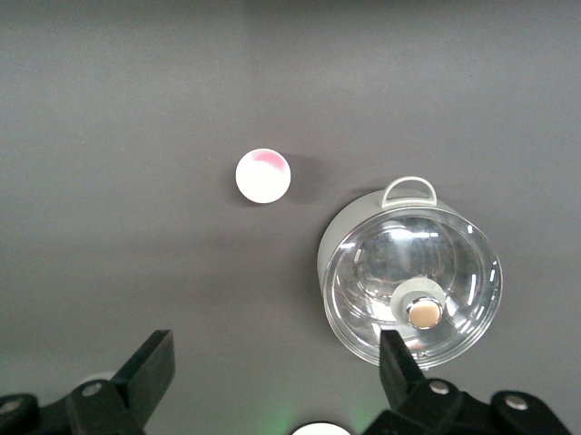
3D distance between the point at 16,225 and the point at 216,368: 42.5 centimeters
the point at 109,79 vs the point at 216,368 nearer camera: the point at 109,79
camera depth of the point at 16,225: 58.8 centimeters
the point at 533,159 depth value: 54.8 centimeters
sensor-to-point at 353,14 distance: 50.5 centimeters
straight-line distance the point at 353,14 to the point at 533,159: 35.7 centimeters
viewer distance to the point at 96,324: 63.0 centimeters
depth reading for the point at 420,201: 46.0 centimeters
